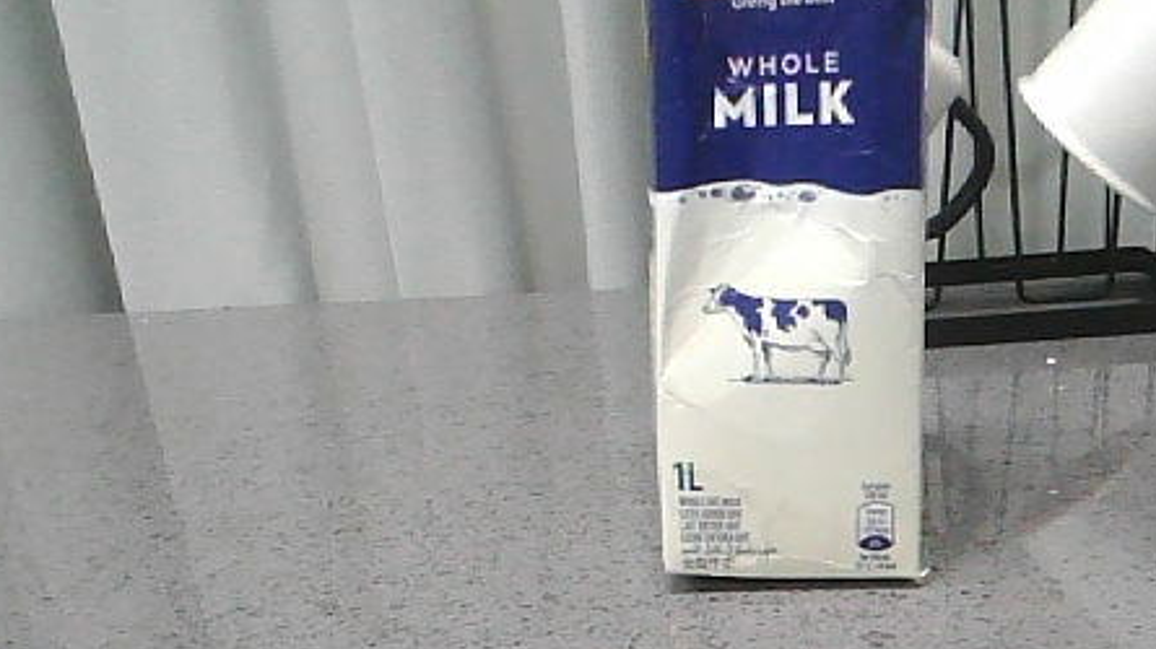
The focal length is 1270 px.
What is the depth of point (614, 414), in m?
0.54
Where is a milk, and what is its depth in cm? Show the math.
Location: (791, 263)
Edges: (653, 264), (920, 264)
Size in the image = 920 - 653 = 267 px
Actual size: about 7.0 cm
Distance from the camera = focal length * actual size / size in the image = 1270 * 7.0 / 267 = 33.3 cm
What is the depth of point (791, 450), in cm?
35.1
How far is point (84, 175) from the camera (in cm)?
79.6
